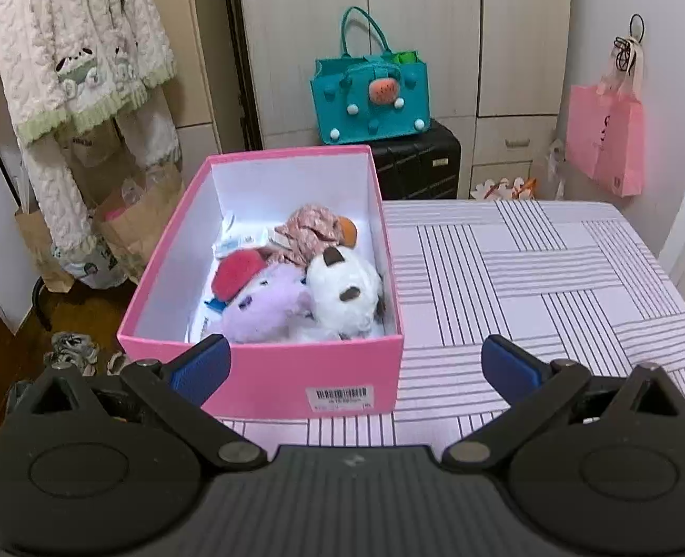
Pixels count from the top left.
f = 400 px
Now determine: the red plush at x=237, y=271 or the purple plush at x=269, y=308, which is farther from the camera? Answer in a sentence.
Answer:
It would be the red plush.
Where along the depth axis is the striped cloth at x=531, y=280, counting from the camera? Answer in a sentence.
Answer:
I'd estimate 410 millimeters.
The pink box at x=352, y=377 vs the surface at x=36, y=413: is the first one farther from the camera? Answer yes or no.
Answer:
Yes.
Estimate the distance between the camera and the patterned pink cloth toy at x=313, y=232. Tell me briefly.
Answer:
Roughly 382 millimeters.
